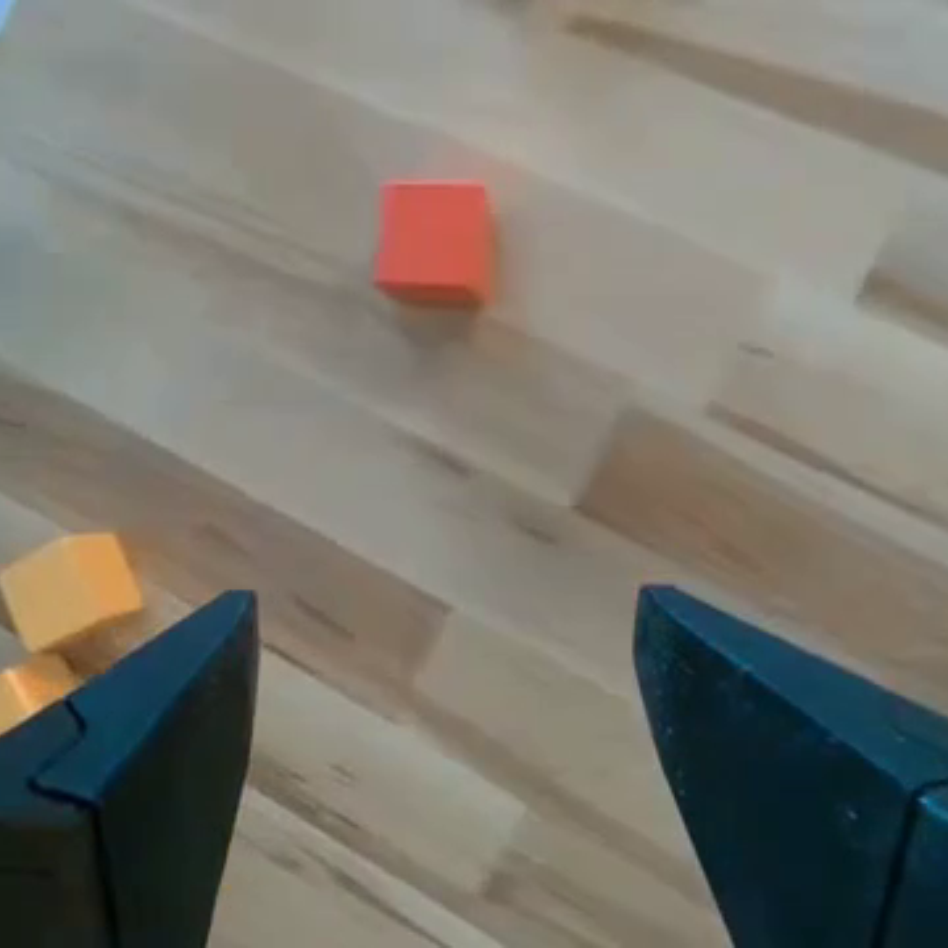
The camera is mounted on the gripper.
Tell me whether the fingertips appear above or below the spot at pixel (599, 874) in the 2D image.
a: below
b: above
b
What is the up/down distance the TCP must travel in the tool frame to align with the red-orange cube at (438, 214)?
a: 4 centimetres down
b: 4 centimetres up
b
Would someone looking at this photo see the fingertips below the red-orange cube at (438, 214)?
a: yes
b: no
a
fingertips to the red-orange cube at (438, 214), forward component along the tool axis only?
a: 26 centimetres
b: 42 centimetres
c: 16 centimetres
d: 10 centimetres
c
